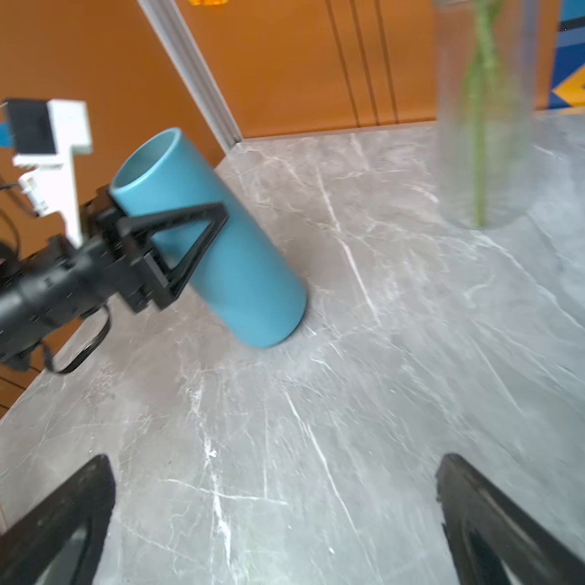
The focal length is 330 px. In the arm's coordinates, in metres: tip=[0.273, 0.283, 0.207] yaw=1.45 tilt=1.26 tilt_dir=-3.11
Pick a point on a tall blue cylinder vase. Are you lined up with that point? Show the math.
Tall blue cylinder vase: at (245, 281)
Where the gripper would land if lowered vertically: (396, 552)
Gap right in the image ≈ -0.075 m
Gap up in the image ≈ 0.185 m
Image right, in the arm's axes = (cos(yaw), sin(yaw)) = (cos(1.45), sin(1.45)) = (0.121, 0.993)
Image up, in the arm's axes = (-sin(yaw), cos(yaw)) = (-0.993, 0.121)
Move = gap right · image right + gap up · image up = -0.075 · (0.121, 0.993) + 0.185 · (-0.993, 0.121) = (-0.193, -0.052) m
Target = tip + move = (0.273, 0.283) + (-0.193, -0.052) = (0.080, 0.231) m
Length of the move = √((-0.193)² + (-0.052)²) = 0.200 m
Lined up (within 0.02 m)? 0.200 ≥ 0.02, so no
